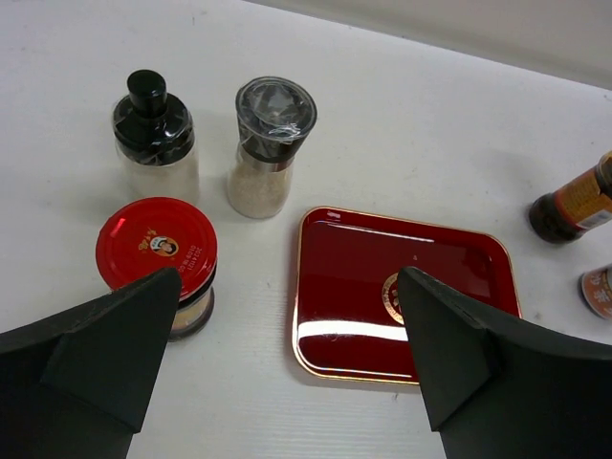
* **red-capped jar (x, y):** x=156, y=251
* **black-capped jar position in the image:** x=153, y=134
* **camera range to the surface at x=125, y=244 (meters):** 0.204
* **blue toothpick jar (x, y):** No blue toothpick jar in view.
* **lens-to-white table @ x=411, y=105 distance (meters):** 0.513
